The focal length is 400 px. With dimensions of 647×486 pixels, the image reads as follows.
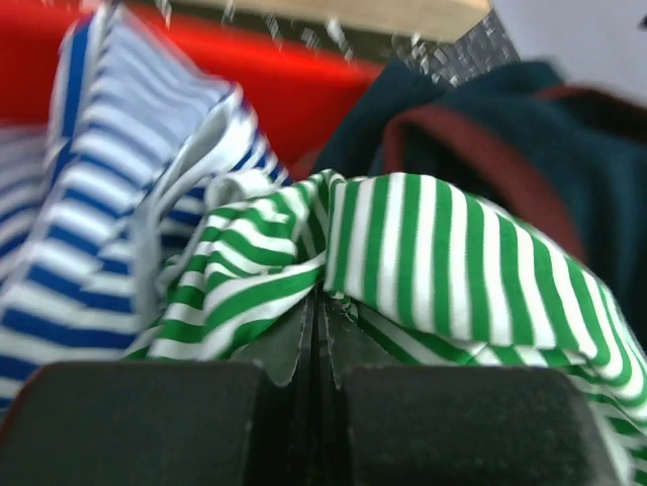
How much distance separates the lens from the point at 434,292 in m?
0.092

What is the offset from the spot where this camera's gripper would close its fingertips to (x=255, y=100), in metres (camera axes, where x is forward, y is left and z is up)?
(0.040, 0.032, 0.090)

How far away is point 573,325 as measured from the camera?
0.094 m

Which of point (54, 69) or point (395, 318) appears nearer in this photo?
point (395, 318)

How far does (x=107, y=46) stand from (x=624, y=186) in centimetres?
19.1

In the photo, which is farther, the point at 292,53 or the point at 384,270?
the point at 292,53

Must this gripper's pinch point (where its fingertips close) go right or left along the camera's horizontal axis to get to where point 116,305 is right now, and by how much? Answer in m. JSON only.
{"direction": "left", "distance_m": 0.058}

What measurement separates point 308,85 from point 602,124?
0.144 metres

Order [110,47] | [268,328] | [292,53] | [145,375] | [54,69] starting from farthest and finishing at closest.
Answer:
[292,53] → [54,69] → [110,47] → [268,328] → [145,375]

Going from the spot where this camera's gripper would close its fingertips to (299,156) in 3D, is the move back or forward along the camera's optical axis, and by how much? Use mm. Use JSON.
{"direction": "forward", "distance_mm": 96}

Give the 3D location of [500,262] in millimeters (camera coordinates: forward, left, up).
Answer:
(97, -44, -4)

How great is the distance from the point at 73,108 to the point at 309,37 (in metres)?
0.255

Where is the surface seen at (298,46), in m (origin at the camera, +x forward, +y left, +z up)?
(0.307, 0.021, 0.157)

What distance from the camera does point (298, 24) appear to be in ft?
1.033

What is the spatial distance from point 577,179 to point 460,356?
0.367 feet

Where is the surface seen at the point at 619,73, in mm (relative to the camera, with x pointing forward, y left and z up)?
(542, -409, 241)

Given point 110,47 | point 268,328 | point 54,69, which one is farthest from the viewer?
point 54,69

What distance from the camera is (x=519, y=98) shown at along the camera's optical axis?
178mm

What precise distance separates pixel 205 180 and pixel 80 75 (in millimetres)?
44

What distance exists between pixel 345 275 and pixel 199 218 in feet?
0.200

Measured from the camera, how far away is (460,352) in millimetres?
91

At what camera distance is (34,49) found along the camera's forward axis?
0.130m

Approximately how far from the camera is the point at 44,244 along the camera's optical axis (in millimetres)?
97

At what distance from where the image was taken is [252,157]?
5.37 inches

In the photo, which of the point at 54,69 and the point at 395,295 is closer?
the point at 395,295

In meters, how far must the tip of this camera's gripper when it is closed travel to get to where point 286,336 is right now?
0.066

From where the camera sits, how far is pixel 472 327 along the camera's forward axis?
0.089m
